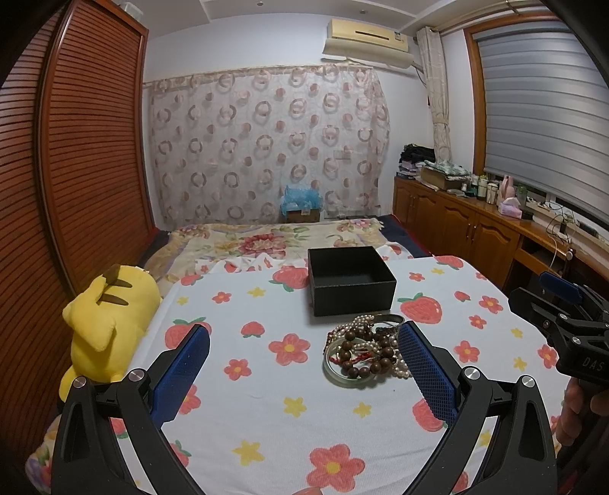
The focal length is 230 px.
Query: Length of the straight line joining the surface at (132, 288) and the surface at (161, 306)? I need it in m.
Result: 0.30m
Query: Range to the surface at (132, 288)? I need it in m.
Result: 0.55m
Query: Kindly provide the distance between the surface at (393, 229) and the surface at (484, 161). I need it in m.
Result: 1.18m
